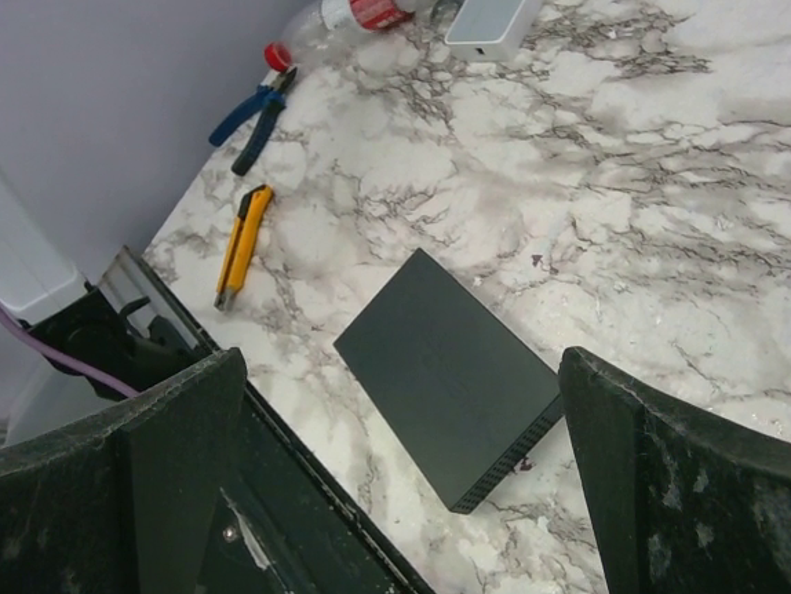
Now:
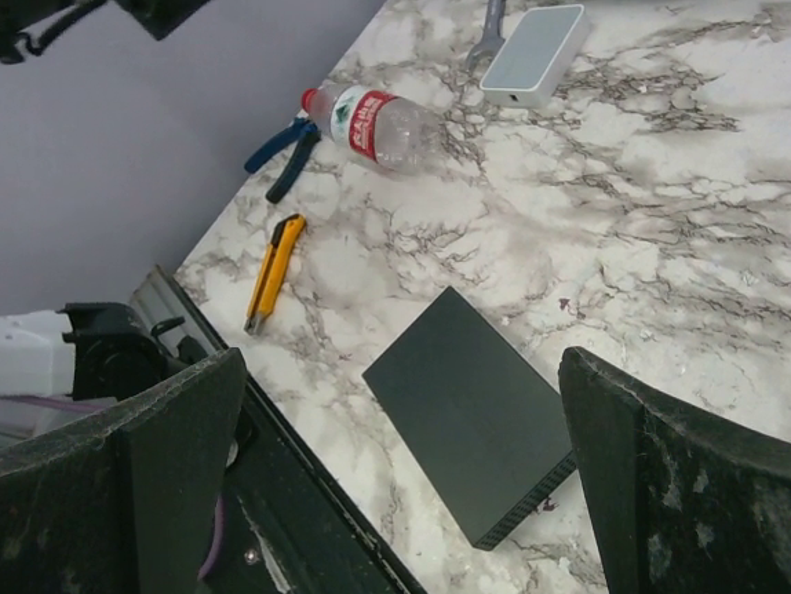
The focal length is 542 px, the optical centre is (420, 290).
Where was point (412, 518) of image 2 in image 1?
[389, 486]
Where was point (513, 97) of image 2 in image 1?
[479, 50]
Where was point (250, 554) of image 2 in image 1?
[228, 532]
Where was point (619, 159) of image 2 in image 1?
[589, 108]
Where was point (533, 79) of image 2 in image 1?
[500, 29]
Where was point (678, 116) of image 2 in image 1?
[649, 60]
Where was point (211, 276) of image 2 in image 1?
[180, 254]
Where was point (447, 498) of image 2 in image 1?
[422, 463]
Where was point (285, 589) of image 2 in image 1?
[265, 564]
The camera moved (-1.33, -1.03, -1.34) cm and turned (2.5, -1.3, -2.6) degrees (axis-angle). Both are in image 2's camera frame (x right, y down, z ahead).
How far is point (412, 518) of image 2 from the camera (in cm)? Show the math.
Match in image 1: (389, 486)
Lens distortion: small
Corrected for the turn = (389, 486) rotated by (-2.5, 1.3, 2.6) degrees = (391, 512)
Parallax in x = 391 − 412 = -21 px
Pixels from centre = 391 − 420 = -29 px
Depth = (focal length × move right − pixels from centre × move ahead) ÷ parallax = (542 × (-1.33) − (-29) × (-1.34)) ÷ (-21) = (-720.86 − 38.86) ÷ (-21) = -759.72 ÷ (-21) = 36.2 cm
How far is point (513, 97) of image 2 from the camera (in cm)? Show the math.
Match in image 1: (479, 50)
Lens distortion: small
Corrected for the turn = (479, 50) rotated by (-2.5, 1.3, 2.6) degrees = (500, 80)
Parallax in y = 80 − 97 = -17 px
Pixels from centre = 80 − 290 = -210 px
Depth = (focal length × move down − pixels from centre × move ahead) ÷ parallax = (542 × (-1.03) − (-210) × (-1.34)) ÷ (-17) = (-558.26 − 281.4) ÷ (-17) = -839.66 ÷ (-17) = 49.4 cm
